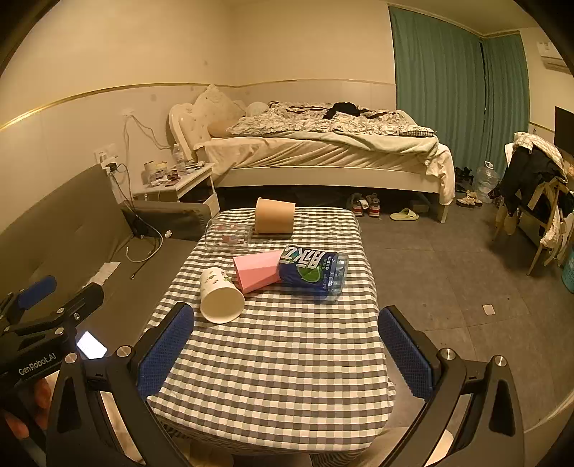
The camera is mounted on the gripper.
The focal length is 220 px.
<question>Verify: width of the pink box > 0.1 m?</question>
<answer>No</answer>
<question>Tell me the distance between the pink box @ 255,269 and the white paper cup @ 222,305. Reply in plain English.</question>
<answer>The segment joining the pink box @ 255,269 and the white paper cup @ 222,305 has a length of 0.083 m.</answer>
